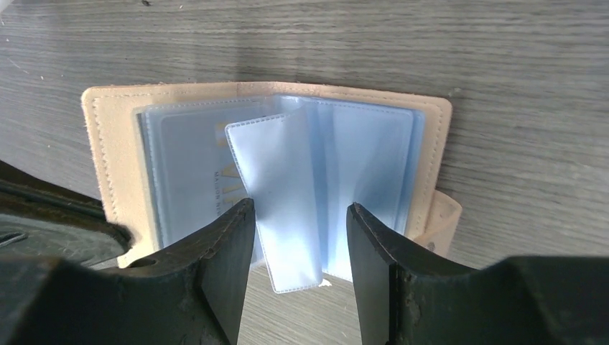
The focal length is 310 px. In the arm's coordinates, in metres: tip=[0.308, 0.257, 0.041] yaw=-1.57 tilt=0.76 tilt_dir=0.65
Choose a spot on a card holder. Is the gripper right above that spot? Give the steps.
Card holder: pixel (115, 144)
Going straight down, the gripper lands at: (299, 208)
Error right in the image ≈ -0.046 m
Error up in the image ≈ 0.037 m
Image right, in the arm's axes = (cos(yaw), sin(yaw)) = (cos(-1.57), sin(-1.57)) = (0.001, -1.000)
Image up, in the arm's axes = (-sin(yaw), cos(yaw)) = (1.000, 0.001)
Move = error right · image right + error up · image up = -0.046 · (0.001, -1.000) + 0.037 · (1.000, 0.001) = (0.037, 0.046) m
Target = tip + move = (0.308, 0.257) + (0.037, 0.046) = (0.345, 0.303) m
Distance to move = √(0.037² + 0.046²) = 0.059 m
Lined up (within 0.02 m)? 0.059 ≥ 0.02, so no
